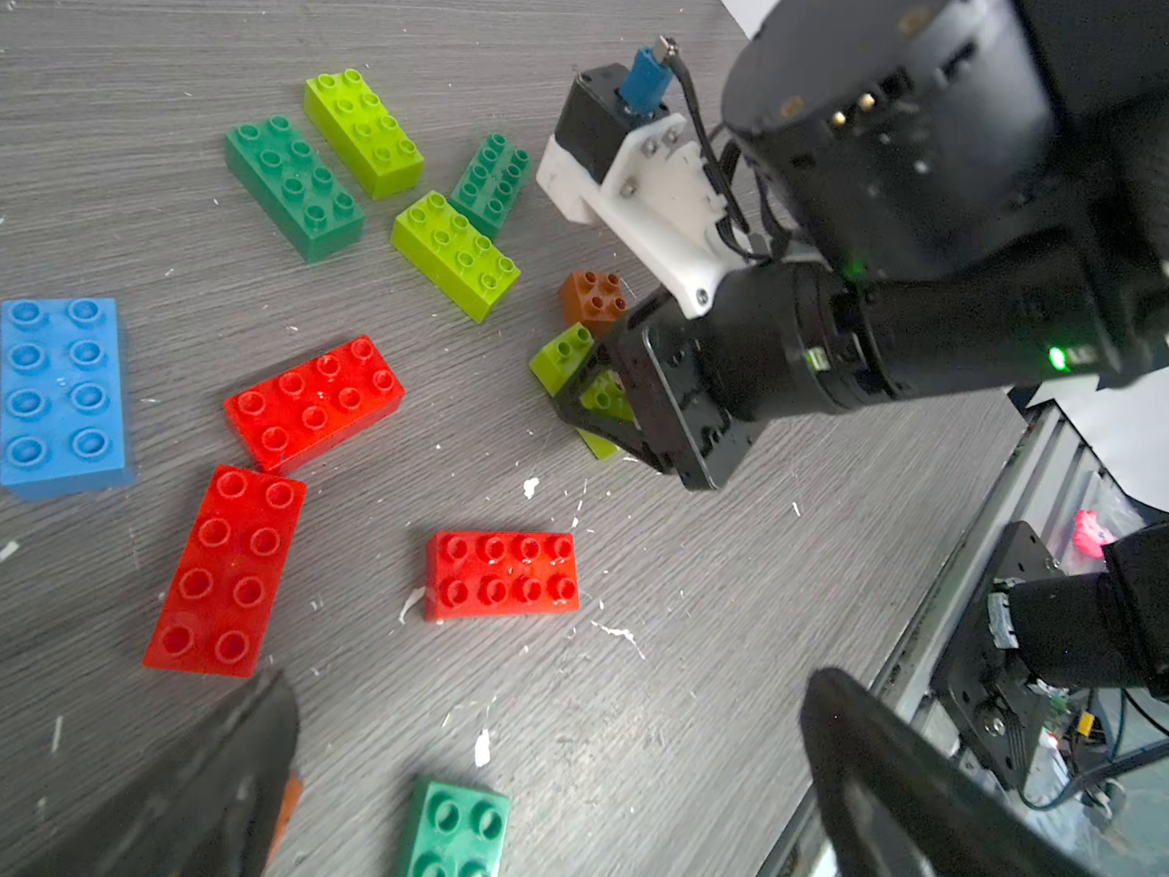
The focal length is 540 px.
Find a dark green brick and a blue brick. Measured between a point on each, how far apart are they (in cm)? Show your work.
Dark green brick: at (455, 839), depth ≈ 18.1 cm
Blue brick: at (61, 395), depth ≈ 18.1 cm
Offset in the image plane ≈ 19.4 cm
Depth offset = 18.1 − 18.1 = 0.0 cm
Distance = √(offset in the image plane² + depth offset²) = √(19.4² + 0.0²) = 19.4 cm
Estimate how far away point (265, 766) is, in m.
0.09
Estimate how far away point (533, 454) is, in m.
0.28
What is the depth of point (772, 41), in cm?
11.8
